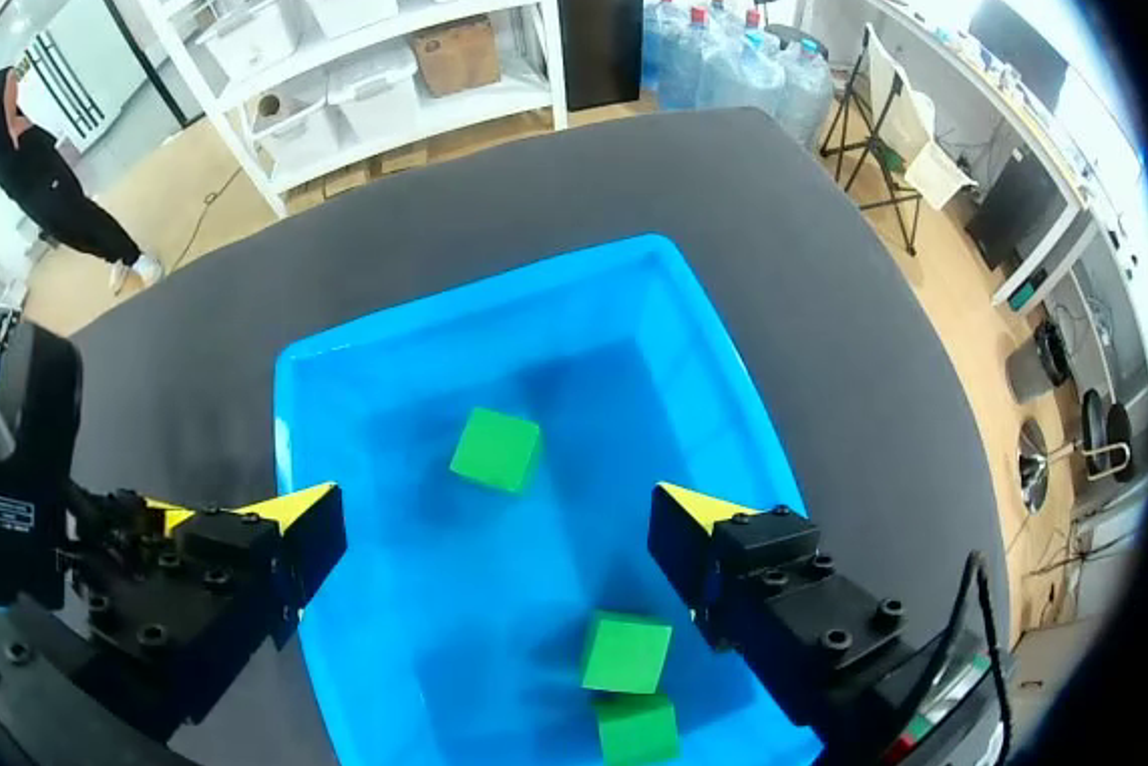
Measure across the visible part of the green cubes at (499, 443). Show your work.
Physical span ≈ 3.0 cm
Endpoints: (486, 485), (509, 415)
Span in the image = √((509 − 486)² + (485 − 415)²) = 74 px
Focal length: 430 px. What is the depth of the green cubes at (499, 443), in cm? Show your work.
Depth = focal length × physical span ÷ span in the image = 430 × 3.0 ÷ 74 = 17.4 cm
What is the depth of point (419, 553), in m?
0.179
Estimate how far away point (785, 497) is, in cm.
10.6
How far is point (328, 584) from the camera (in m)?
0.129
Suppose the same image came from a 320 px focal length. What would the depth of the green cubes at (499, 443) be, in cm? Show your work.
Depth = focal length × physical span ÷ span in the image = 320 × 3.0 ÷ 74 = 13.0 cm
